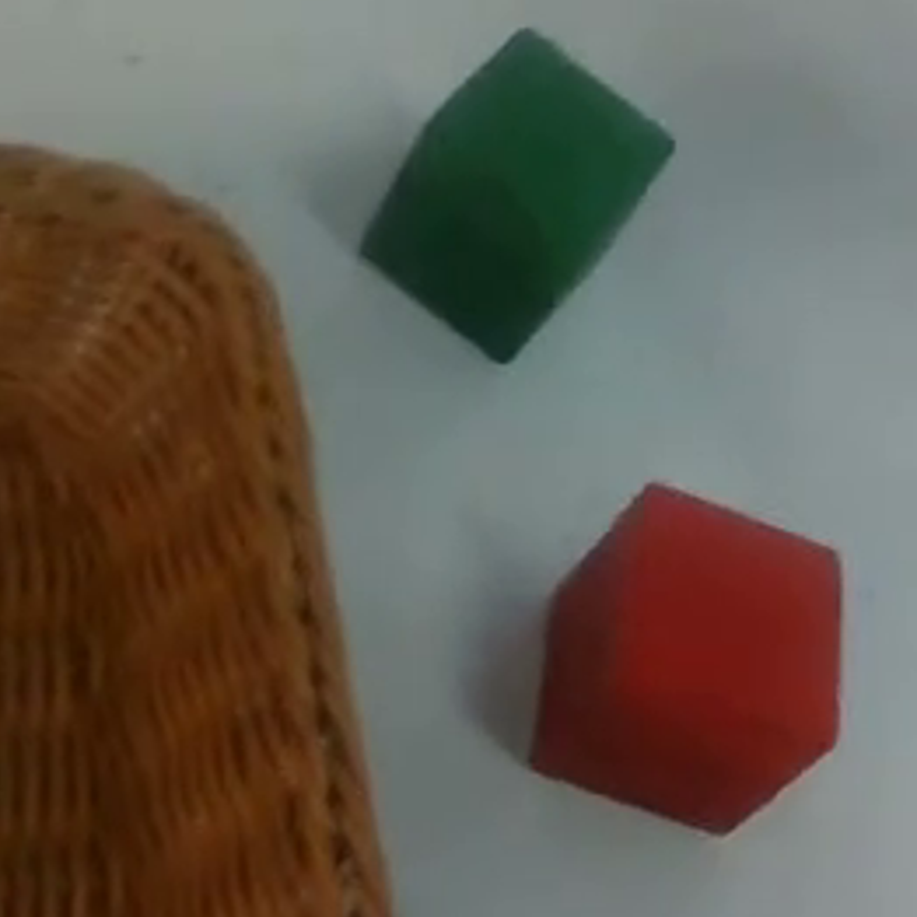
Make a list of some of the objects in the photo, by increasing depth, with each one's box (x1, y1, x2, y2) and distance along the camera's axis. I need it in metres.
- red cube: [532, 486, 840, 833], 0.438 m
- green cube: [364, 32, 676, 364], 0.498 m

